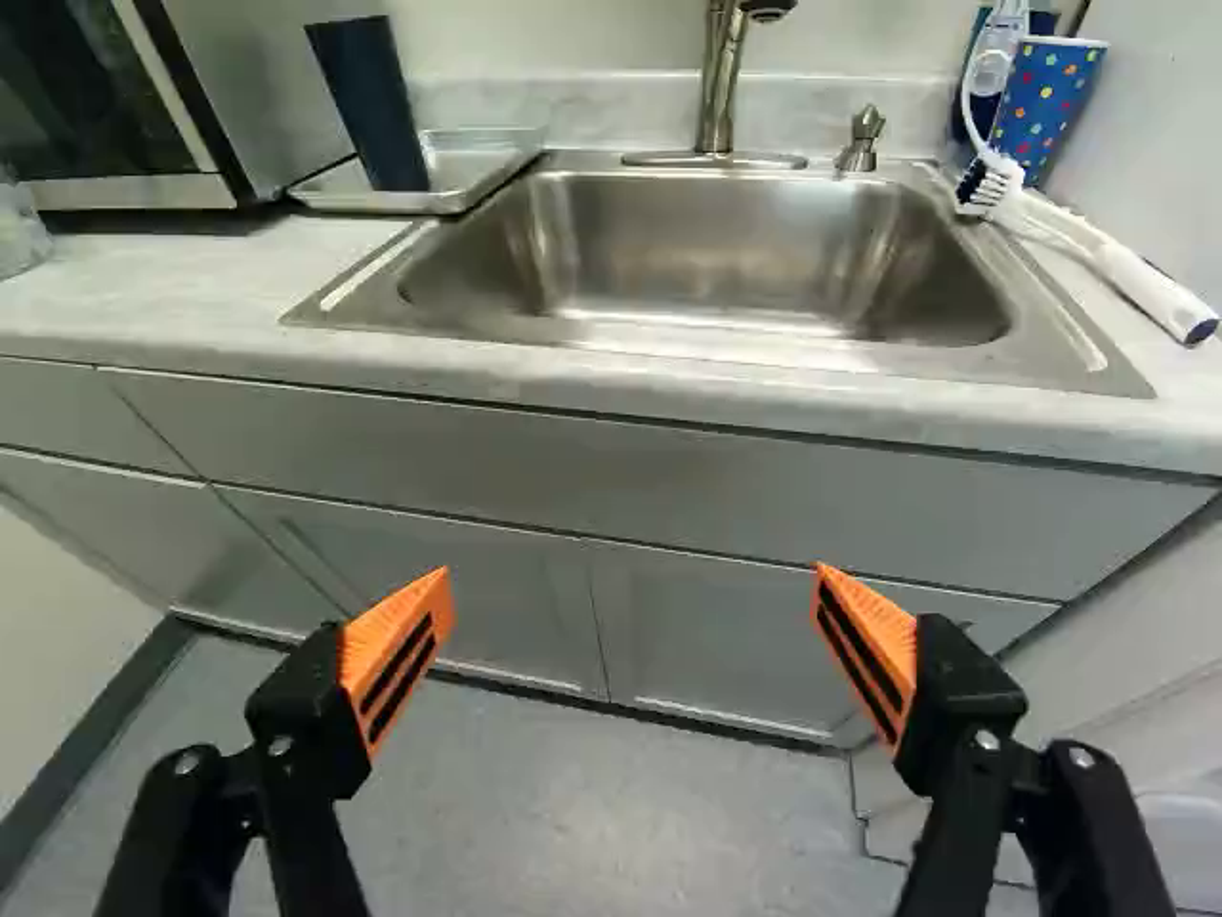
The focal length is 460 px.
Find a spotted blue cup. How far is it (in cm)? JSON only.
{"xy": [1047, 100], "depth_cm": 47.6}
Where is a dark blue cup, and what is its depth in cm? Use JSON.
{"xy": [367, 107], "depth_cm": 49.9}
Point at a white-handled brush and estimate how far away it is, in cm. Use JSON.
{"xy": [1129, 277], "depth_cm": 35.3}
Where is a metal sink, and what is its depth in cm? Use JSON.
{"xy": [716, 256], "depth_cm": 68.4}
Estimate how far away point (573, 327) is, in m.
0.35
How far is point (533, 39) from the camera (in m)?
0.67
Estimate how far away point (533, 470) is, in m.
0.40
